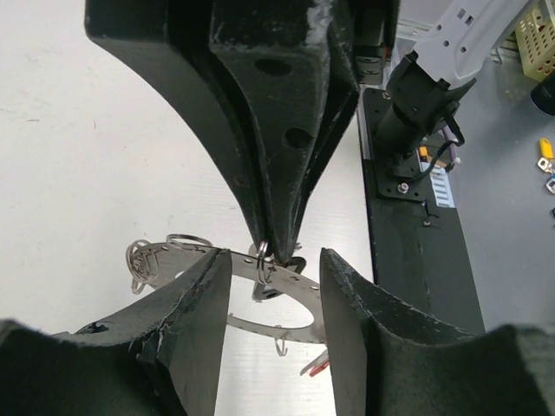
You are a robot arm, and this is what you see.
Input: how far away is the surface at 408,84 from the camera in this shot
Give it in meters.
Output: In camera coordinates, the surface at 408,84 has a depth of 0.458 meters.
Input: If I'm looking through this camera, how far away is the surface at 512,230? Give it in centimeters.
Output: The surface at 512,230 lies at roughly 52.1 centimeters from the camera.
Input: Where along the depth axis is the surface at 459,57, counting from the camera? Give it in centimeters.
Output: Seen from the camera, the surface at 459,57 lies at a depth of 40.0 centimeters.
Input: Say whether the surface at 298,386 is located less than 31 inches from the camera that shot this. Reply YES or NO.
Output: YES
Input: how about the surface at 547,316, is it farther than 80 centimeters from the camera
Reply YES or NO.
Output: NO
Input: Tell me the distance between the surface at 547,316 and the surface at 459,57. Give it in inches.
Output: Between the surface at 547,316 and the surface at 459,57, the distance is 13.2 inches.
